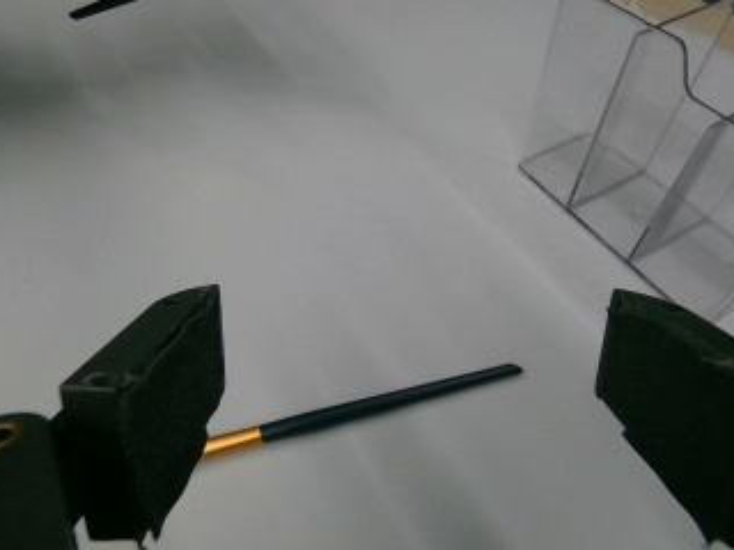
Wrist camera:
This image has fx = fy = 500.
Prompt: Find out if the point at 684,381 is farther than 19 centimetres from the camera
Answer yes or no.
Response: no

